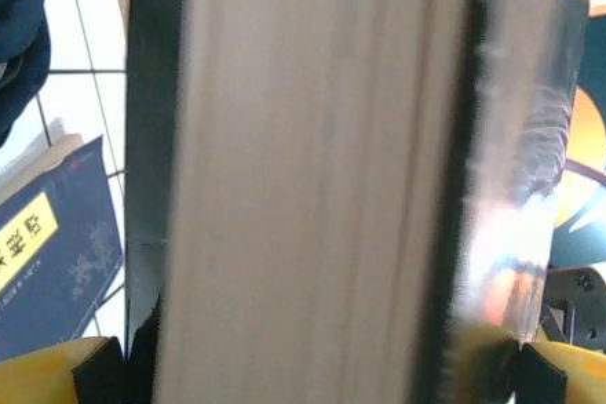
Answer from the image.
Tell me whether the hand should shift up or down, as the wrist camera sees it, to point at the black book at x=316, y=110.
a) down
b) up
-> b)
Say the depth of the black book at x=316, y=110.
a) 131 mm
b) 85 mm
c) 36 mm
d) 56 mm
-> d)
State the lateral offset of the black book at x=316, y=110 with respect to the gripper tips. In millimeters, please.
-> Left by 1 mm
